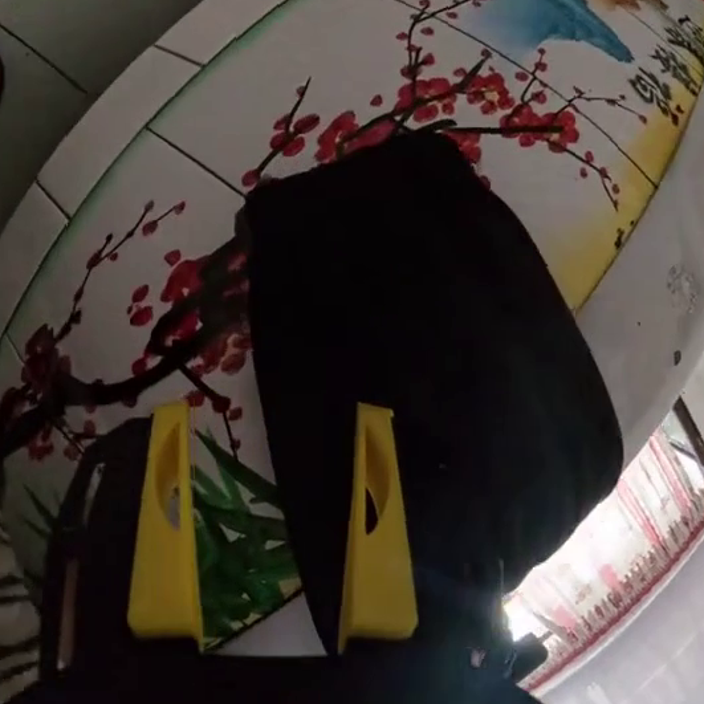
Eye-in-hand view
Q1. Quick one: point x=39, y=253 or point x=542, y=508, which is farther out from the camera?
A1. point x=39, y=253

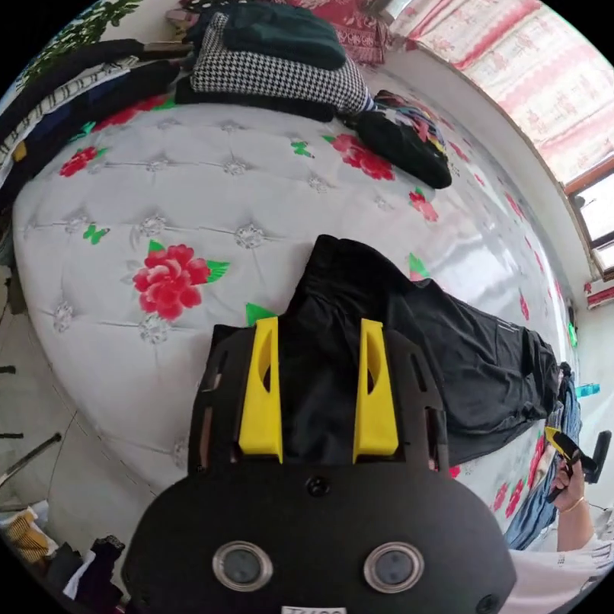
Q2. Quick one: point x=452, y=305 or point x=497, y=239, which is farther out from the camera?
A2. point x=497, y=239

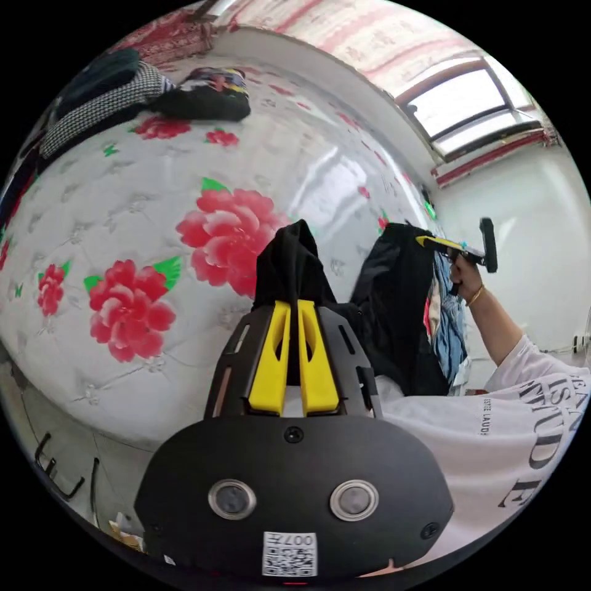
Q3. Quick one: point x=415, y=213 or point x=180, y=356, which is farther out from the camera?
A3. point x=415, y=213

